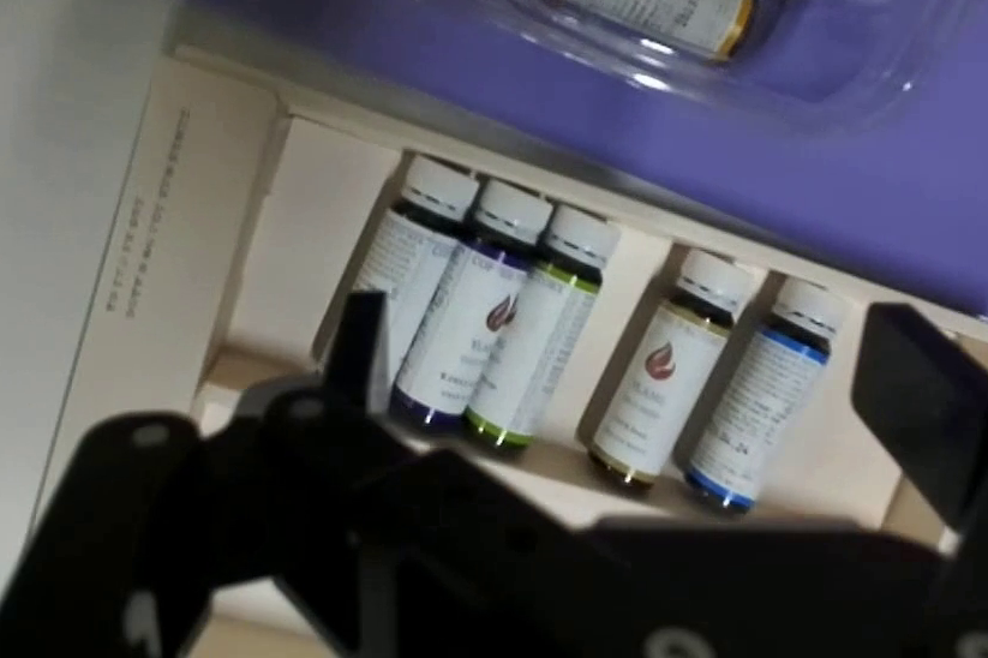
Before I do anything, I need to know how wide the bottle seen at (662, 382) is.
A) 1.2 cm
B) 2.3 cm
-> B
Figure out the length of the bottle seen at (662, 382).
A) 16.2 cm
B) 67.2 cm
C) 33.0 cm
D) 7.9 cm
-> D
